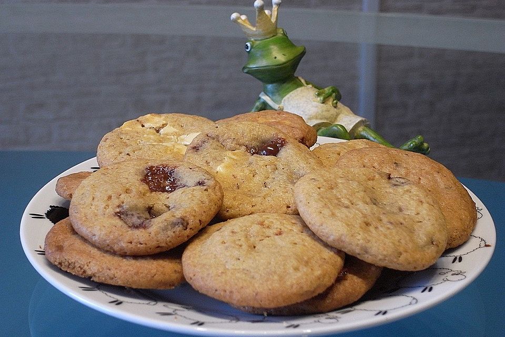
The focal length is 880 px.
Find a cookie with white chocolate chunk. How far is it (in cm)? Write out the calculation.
Position in the image: (252, 166)
Endpoints: (189, 144), (295, 181)
Apparent span = √((295 − 189)² + (181 − 144)²) = 112 px
True span ≈ 6.8 cm
Distance from the camera = focal length × true span ÷ apparent span = 880 × 6.8 ÷ 112 = 53.4 cm
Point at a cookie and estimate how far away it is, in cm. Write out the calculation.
Position in the image: (261, 260)
Endpoints: (182, 260), (343, 262)
Apparent span = √((343 − 182)² + (262 − 260)²) = 161 px
True span ≈ 8.3 cm
Distance from the camera = focal length × true span ÷ apparent span = 880 × 8.3 ÷ 161 = 45.4 cm
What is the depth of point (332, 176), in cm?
50.5
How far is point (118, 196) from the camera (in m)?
0.49
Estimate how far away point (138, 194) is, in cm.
49.8
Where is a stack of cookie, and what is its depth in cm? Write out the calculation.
Position in the image: (256, 211)
Endpoints: (70, 208), (474, 218)
Apparent span = √((474 − 70)² + (218 − 208)²) = 404 px
True span ≈ 22.3 cm
Distance from the camera = focal length × true span ÷ apparent span = 880 × 22.3 ÷ 404 = 48.6 cm
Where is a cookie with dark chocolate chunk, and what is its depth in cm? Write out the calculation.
Position in the image: (144, 205)
Endpoints: (70, 216), (222, 194)
Apparent span = √((222 − 70)² + (216 − 194)²) = 154 px
True span ≈ 8.5 cm
Distance from the camera = focal length × true span ÷ apparent span = 880 × 8.5 ÷ 154 = 48.6 cm
